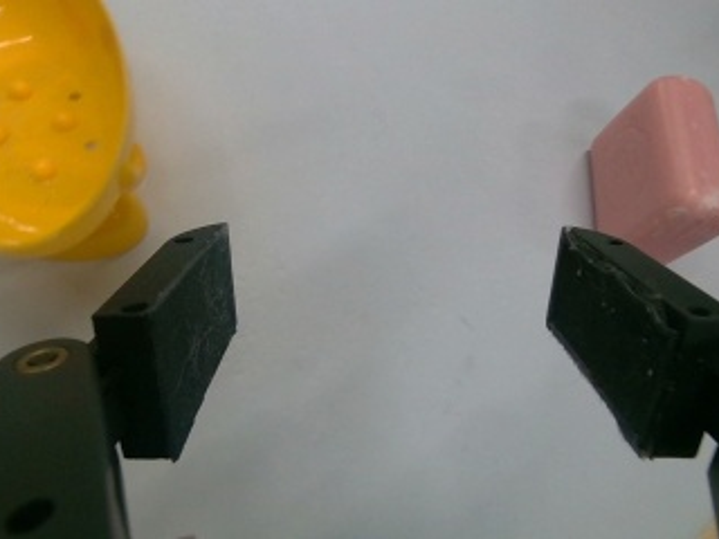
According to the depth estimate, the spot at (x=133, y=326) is 2.8 inches from the camera.
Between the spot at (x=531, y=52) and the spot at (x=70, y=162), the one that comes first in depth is the spot at (x=70, y=162).
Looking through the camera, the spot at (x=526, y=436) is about 7.1 inches away.
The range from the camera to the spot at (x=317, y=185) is 8.3 inches.
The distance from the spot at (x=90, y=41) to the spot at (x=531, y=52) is 8.9 inches.
